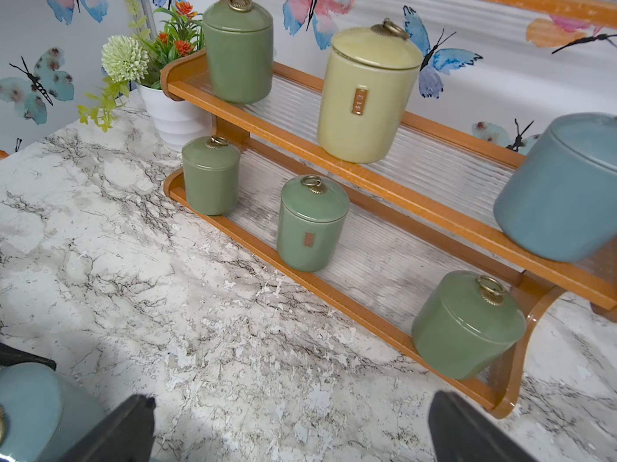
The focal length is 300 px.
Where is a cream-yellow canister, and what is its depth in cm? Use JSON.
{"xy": [375, 57], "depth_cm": 23.1}
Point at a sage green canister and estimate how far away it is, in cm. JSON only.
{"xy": [237, 20], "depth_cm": 29.1}
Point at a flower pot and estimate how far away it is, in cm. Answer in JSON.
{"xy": [182, 121], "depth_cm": 46.9}
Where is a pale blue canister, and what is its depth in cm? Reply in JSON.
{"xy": [603, 165], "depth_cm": 17.9}
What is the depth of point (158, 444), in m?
0.276
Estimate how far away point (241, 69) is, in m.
0.316
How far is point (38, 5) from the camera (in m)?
0.536
